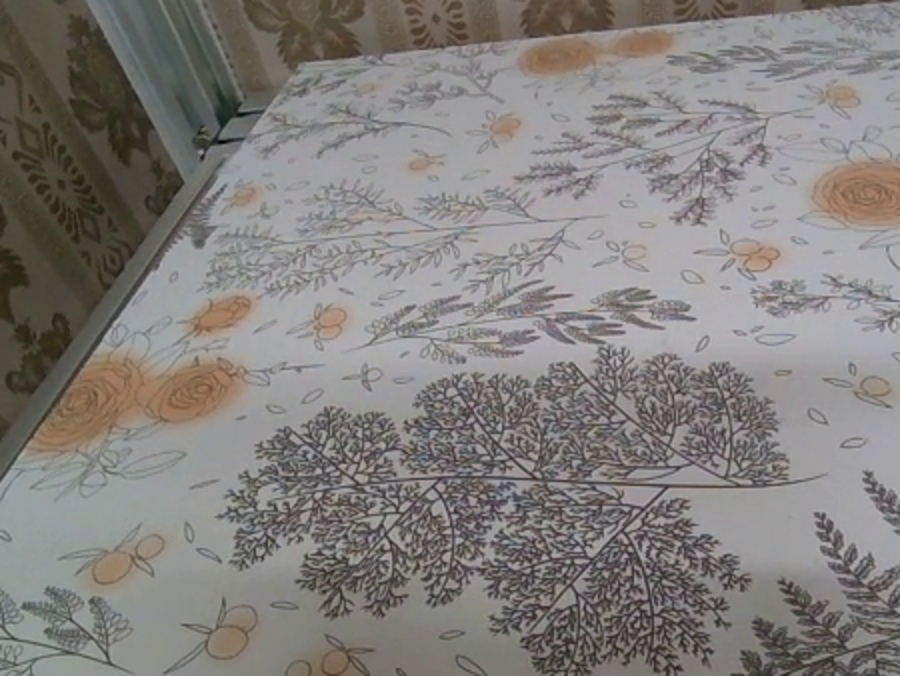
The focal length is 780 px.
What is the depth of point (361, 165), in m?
0.34
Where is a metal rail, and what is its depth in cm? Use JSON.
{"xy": [175, 43], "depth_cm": 42.0}
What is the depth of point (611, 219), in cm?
28.4
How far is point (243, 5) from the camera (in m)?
0.42
